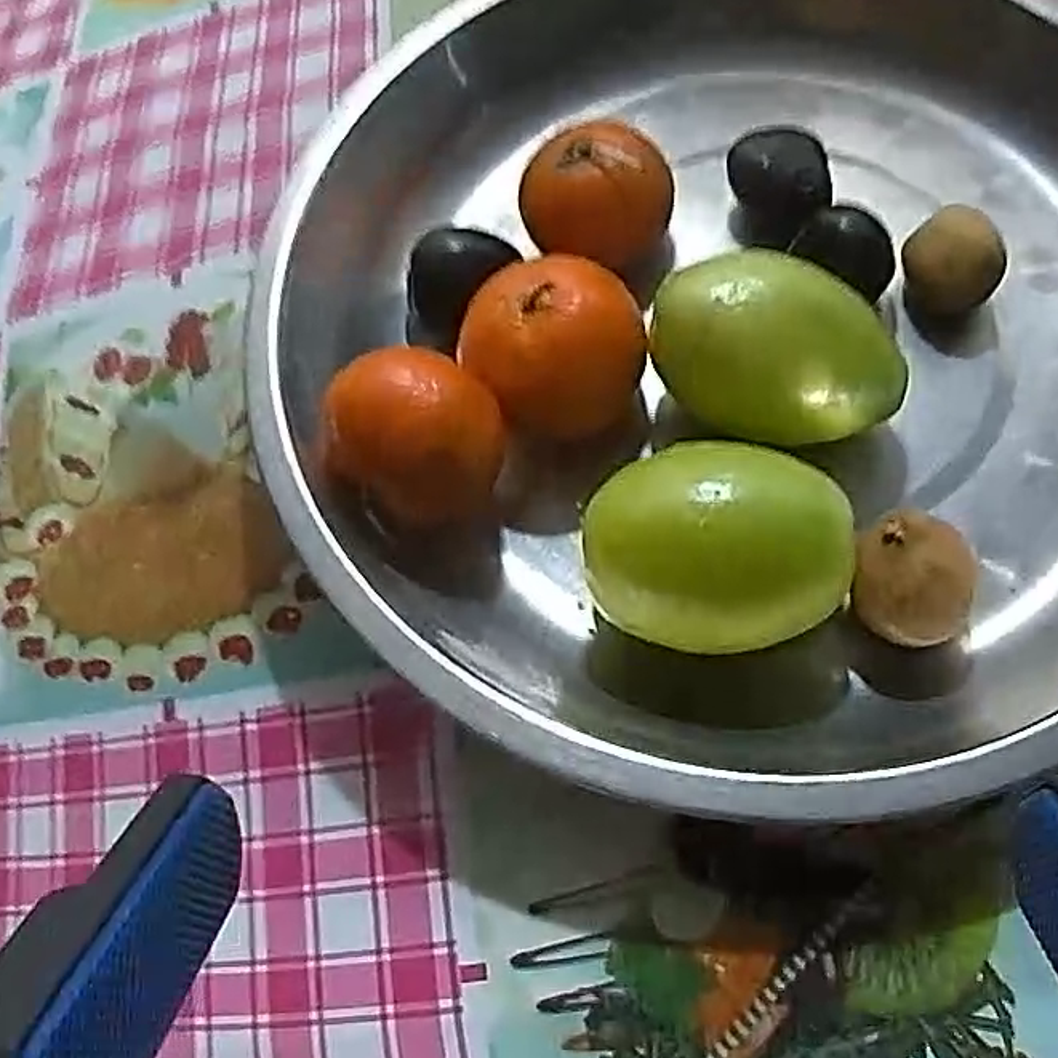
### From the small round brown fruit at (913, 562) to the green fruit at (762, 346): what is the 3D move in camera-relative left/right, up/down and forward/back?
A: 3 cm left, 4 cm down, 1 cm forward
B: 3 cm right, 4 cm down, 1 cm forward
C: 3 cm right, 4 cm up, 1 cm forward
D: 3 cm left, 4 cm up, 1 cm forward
D

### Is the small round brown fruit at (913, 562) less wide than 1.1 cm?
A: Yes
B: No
B

